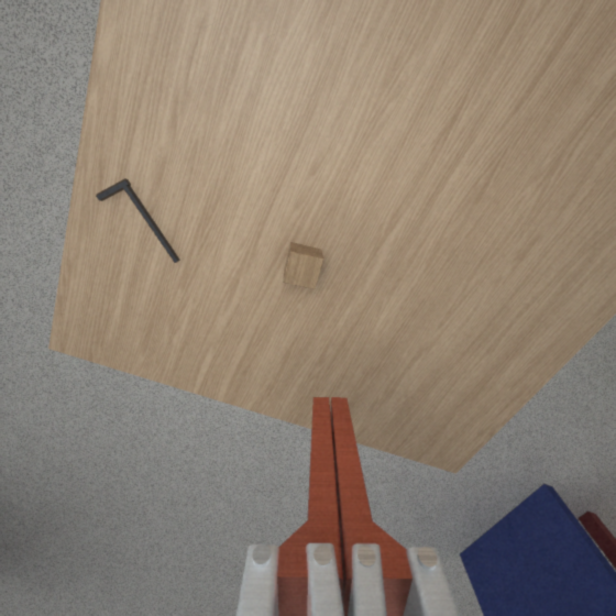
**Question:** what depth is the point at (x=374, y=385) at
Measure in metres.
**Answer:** 0.437 metres.

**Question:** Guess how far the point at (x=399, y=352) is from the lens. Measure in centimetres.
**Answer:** 41.4 centimetres.

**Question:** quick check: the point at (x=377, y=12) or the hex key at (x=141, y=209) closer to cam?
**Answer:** The point at (x=377, y=12).

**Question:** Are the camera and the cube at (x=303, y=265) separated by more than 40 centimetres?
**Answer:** No.

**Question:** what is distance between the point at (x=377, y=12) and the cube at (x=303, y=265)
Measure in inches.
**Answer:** 8.2 inches.

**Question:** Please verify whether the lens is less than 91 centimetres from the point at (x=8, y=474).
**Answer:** No.

